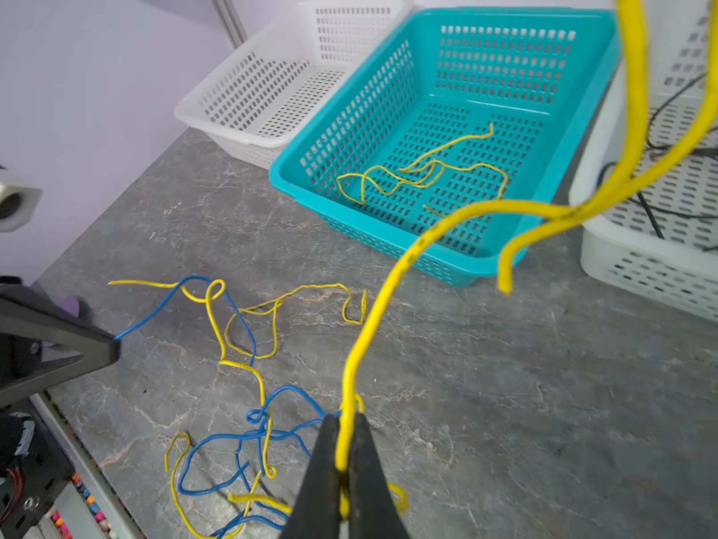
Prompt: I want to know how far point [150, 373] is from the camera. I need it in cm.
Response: Roughly 35.7 cm from the viewpoint.

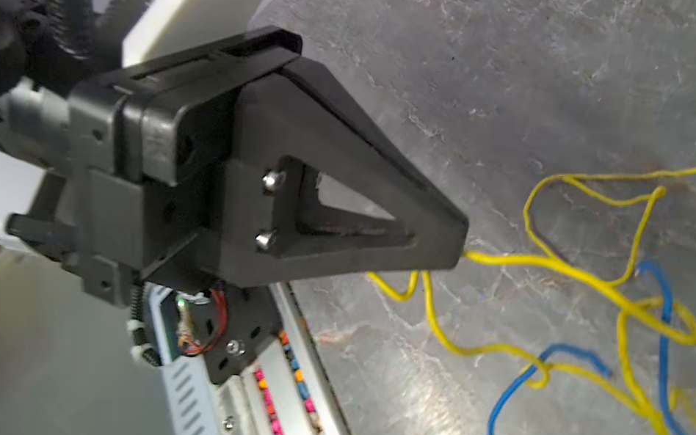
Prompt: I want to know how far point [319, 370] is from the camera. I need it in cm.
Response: Roughly 37.1 cm from the viewpoint.

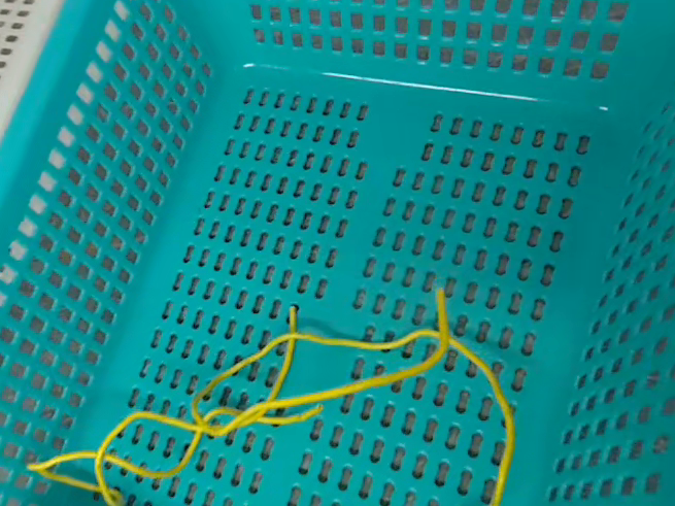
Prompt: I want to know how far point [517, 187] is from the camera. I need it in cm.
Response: Roughly 34.8 cm from the viewpoint.

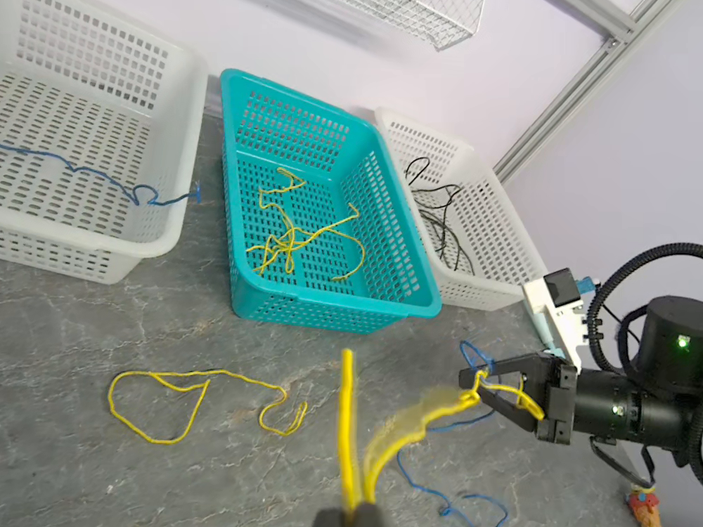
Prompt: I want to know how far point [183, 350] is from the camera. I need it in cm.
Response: Roughly 48.2 cm from the viewpoint.

